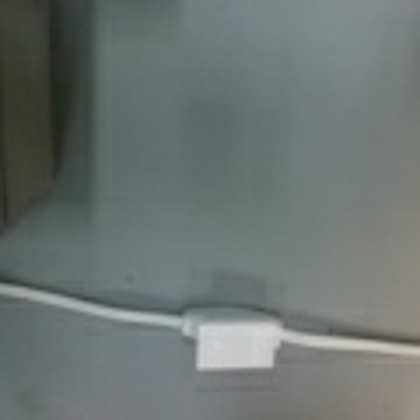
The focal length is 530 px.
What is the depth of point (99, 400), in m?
0.349
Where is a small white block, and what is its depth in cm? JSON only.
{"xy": [236, 344], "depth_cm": 29.6}
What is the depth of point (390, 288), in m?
0.305
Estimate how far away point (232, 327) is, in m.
0.292
